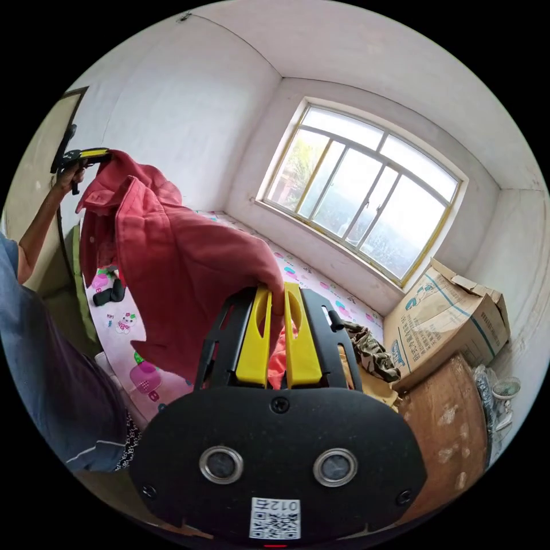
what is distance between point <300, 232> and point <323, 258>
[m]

0.56

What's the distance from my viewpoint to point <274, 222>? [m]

2.69

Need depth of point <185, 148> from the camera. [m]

1.60

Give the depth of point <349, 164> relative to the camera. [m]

2.05

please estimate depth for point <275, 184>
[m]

2.72

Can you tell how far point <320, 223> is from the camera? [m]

2.64

